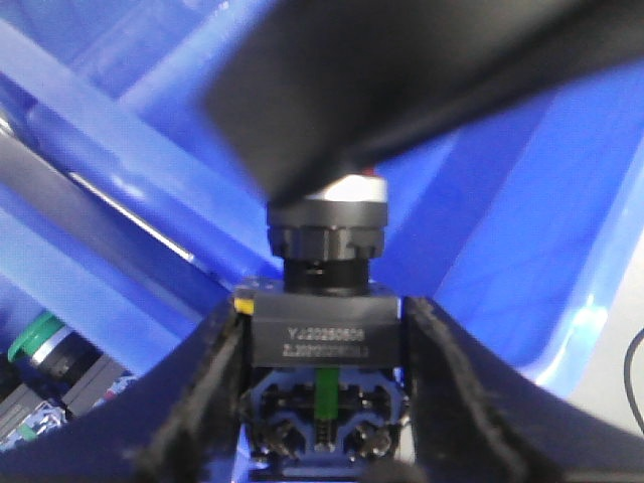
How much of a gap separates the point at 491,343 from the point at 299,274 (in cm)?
13.3

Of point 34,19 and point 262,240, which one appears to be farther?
point 34,19

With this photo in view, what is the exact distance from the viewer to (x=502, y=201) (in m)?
0.359

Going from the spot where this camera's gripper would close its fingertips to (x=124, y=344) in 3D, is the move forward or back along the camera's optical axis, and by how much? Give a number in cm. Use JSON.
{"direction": "forward", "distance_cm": 3.4}

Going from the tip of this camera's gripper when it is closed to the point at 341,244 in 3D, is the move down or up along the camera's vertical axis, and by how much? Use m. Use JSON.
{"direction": "up", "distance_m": 0.028}

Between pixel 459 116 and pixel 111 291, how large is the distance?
115 millimetres

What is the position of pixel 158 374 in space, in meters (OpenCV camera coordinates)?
(-0.026, 0.024, 0.079)

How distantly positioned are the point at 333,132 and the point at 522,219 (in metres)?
0.222

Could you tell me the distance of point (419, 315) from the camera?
101 mm

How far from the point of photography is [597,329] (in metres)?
0.176

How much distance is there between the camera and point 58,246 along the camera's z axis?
15.7 centimetres

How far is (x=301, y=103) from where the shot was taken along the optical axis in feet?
0.326

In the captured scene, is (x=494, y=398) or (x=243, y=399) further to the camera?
(x=243, y=399)

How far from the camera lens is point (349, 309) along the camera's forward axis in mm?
104

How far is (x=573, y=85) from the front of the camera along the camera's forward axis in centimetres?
8.6

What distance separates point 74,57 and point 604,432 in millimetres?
368

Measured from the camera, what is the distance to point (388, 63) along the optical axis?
0.090 meters

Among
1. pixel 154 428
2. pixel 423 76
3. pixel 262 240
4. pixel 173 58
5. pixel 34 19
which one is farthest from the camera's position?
pixel 173 58

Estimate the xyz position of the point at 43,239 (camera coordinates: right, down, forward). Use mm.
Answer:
(-86, 6, 155)

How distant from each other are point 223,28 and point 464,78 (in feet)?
1.057

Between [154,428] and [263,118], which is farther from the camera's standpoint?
[263,118]

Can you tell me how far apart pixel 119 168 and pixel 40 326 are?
0.130m

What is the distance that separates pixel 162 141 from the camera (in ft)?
0.567

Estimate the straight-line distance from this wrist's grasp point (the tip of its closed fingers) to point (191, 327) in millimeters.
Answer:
68

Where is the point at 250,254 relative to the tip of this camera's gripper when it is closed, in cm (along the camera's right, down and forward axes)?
(-2.5, -2.2, 5.4)

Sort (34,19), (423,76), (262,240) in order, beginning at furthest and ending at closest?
(34,19)
(262,240)
(423,76)

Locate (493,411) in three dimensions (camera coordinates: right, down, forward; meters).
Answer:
(0.023, 0.026, 0.068)
